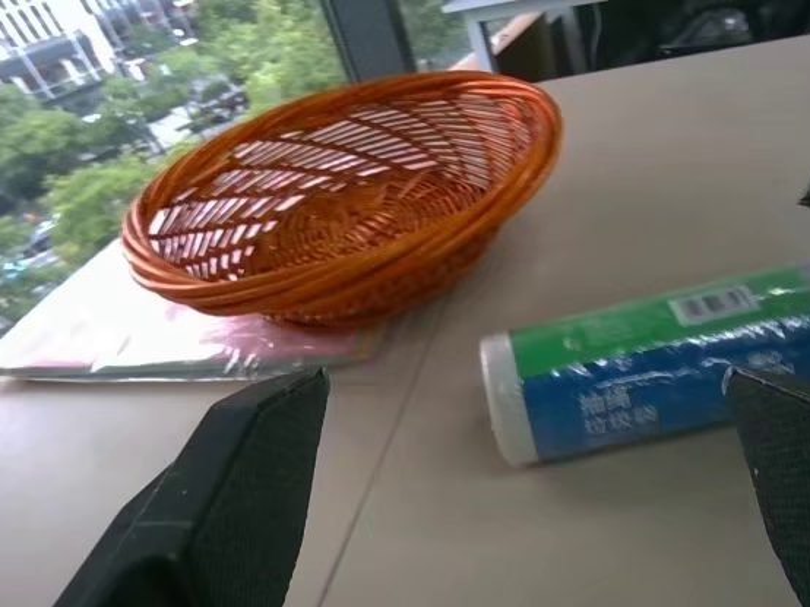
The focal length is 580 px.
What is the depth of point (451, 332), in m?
0.32
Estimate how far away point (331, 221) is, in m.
0.42
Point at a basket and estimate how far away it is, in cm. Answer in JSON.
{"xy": [342, 205], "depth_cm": 42.9}
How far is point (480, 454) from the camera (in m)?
0.25
